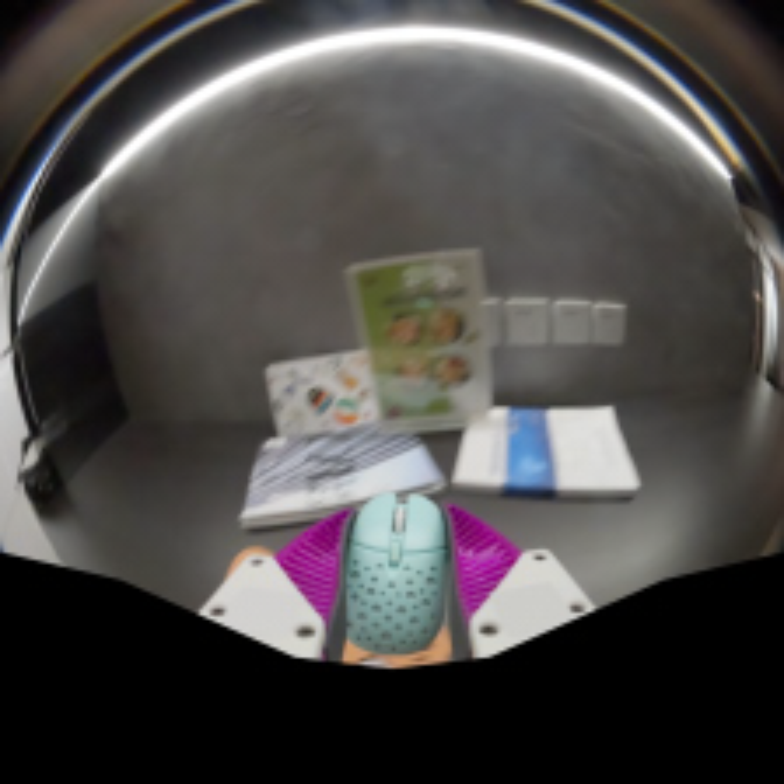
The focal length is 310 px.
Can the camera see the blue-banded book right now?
Yes
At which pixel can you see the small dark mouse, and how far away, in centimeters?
I'd need a view that shows the small dark mouse, and this one doesn't.
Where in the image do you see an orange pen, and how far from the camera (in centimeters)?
This photo doesn't show any orange pen.
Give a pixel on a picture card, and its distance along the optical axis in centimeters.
(421, 341), 50.8 cm
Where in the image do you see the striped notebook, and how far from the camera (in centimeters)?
(341, 481), 45.7 cm
